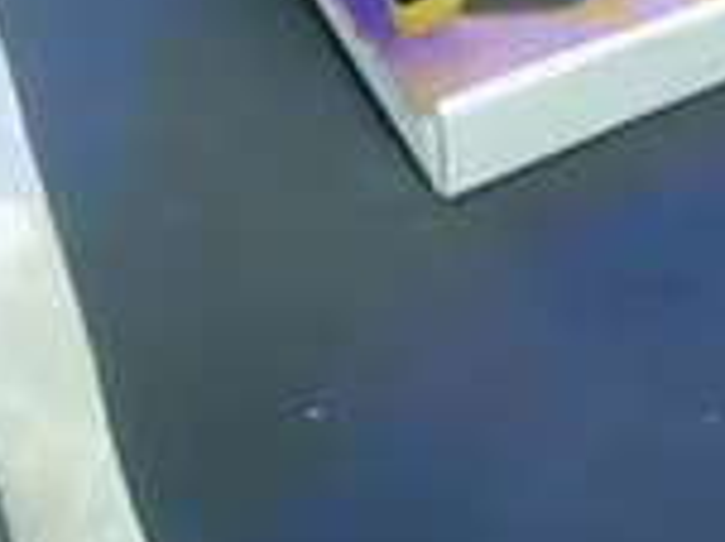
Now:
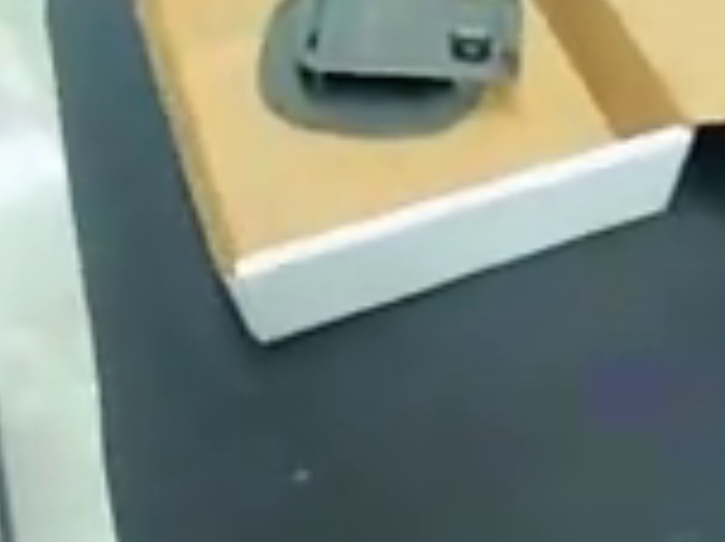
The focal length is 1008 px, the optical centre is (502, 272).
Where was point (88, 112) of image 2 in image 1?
[54, 108]
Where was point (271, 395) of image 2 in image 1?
[277, 349]
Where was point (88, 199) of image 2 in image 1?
[65, 189]
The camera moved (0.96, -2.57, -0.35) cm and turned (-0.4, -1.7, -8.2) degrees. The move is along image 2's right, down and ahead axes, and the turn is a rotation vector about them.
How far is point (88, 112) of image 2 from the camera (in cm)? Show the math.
Match in image 1: (54, 108)
Lens distortion: too large to triangulate
Estimated depth ≈ 34.9 cm
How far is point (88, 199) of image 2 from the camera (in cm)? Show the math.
Match in image 1: (65, 189)
Lens distortion: too large to triangulate
Estimated depth ≈ 32.9 cm
